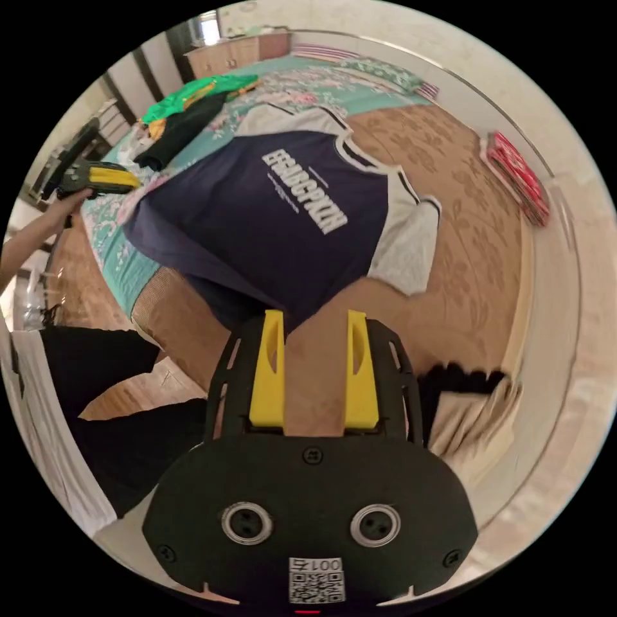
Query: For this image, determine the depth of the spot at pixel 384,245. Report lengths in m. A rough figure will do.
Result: Looks like 0.33 m.
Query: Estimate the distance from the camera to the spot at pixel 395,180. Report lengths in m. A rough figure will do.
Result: 0.35 m from the camera.
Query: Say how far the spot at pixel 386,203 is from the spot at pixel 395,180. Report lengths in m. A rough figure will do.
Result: Approximately 0.09 m.
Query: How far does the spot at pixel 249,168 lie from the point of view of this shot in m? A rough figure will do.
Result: Roughly 0.33 m.
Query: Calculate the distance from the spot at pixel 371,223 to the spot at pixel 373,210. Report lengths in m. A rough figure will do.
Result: I'd say 0.04 m.
